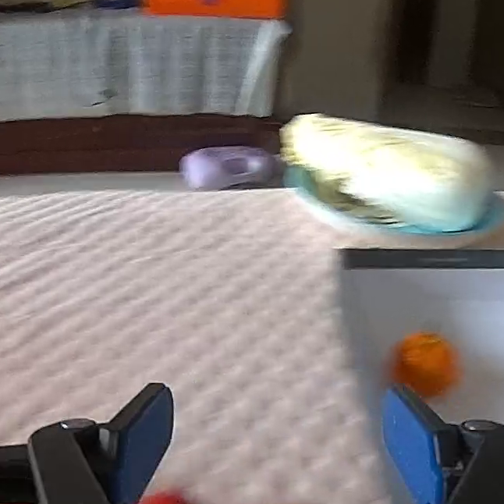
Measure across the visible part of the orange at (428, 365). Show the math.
Real size ≈ 4.1 cm
Edges: (390, 365), (459, 365)
Apparent size = 459 - 390 = 69 px
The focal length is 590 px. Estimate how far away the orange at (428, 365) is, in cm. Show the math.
Depth = focal length × real size / apparent size = 590 × 4.1 / 69 = 35.1 cm
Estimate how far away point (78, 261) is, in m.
0.449
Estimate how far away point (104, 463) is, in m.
0.100
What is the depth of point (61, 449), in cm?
9.2
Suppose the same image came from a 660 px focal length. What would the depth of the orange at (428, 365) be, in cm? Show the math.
Depth = focal length × real size / apparent size = 660 × 4.1 / 69 = 39.2 cm
